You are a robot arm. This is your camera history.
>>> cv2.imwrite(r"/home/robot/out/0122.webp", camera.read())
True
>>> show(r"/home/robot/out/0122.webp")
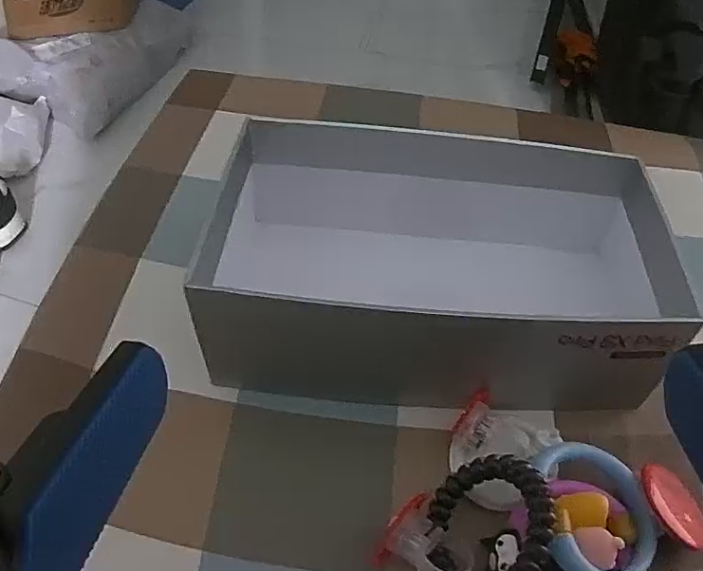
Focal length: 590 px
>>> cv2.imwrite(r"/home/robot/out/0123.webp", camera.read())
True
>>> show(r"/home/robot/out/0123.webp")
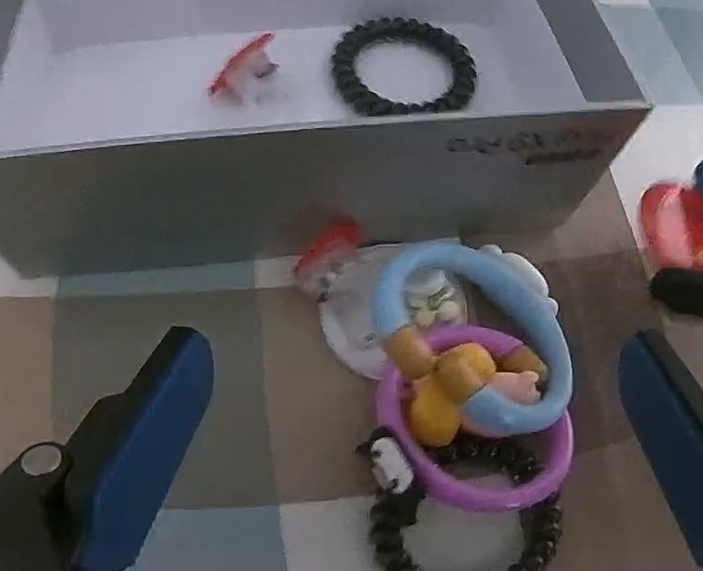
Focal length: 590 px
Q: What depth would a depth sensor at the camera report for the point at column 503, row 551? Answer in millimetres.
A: About 146 millimetres.
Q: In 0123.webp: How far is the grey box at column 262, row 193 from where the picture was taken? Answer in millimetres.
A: About 137 millimetres.
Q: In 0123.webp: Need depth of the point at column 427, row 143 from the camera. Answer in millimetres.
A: About 128 millimetres.
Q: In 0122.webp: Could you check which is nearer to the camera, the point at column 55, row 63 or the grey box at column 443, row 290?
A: The grey box at column 443, row 290.
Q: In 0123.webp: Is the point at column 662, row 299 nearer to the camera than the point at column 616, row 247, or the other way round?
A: The point at column 662, row 299.
